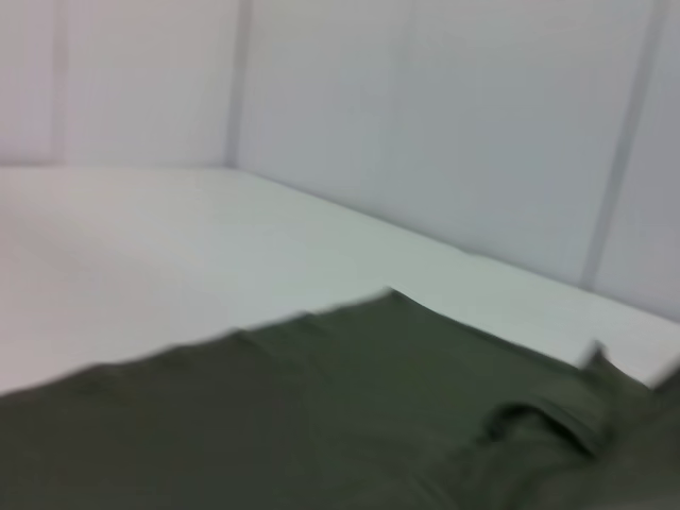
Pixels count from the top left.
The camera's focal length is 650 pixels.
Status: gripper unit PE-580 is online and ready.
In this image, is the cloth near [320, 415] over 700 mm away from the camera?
No.
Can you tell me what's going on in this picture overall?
A piece of dark fabric lies on a pale, plain surface, filling much of the lower part of the view. Behind it are light panels divided by greyish vertical strips. The picture is rather blurry, and little else is in view.
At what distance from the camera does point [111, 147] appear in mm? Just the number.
1175
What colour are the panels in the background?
They are a pale whitish grey.
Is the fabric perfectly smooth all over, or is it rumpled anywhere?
Rumpled at the right, flatter elsewhere
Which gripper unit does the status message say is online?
The status message says gripper unit PE-580 is online.
